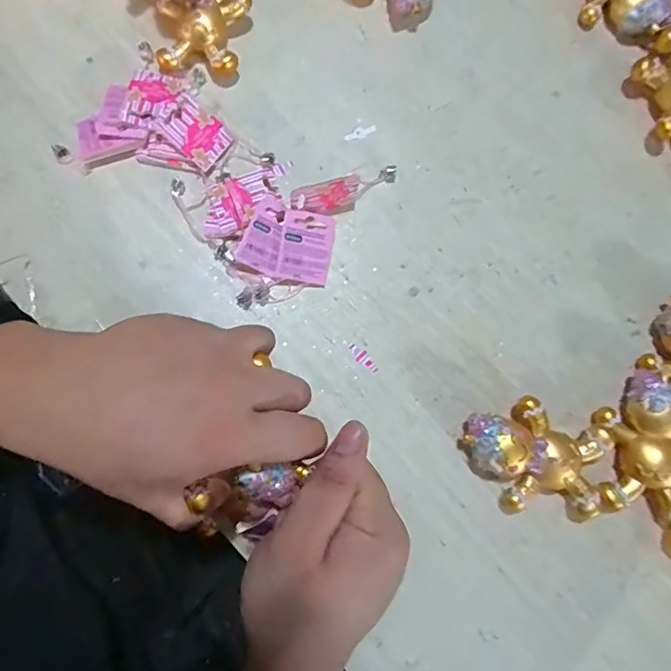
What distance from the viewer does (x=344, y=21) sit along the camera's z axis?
0.48m

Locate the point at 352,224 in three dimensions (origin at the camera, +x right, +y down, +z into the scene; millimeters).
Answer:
(14, -99, 450)

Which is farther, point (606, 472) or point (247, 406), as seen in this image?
point (606, 472)

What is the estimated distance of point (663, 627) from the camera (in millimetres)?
434

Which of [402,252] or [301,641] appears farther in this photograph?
[402,252]

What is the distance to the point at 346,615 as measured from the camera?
0.24 m

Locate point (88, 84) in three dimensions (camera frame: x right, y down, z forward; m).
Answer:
(-0.233, -0.237, 0.451)

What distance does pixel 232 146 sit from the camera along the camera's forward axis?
0.45m

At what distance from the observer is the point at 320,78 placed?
47.0 cm

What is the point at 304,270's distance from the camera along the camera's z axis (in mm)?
435

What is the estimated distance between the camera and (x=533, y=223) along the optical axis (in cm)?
46.5

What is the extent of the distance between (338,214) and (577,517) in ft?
1.04

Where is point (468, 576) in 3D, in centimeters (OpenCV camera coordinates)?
(10.4, 19.0, 42.6)

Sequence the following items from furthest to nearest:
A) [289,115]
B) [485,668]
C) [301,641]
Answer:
[289,115]
[485,668]
[301,641]

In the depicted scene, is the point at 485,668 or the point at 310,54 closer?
the point at 485,668

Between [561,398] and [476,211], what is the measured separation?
0.576 feet

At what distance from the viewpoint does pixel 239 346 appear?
263 millimetres

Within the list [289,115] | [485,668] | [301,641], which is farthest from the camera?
[289,115]

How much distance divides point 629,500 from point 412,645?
0.20 m

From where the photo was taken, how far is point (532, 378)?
44.7 centimetres

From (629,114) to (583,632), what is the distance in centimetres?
44.8

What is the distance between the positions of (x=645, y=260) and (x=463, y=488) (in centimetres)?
25.5

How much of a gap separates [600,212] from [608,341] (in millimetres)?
115
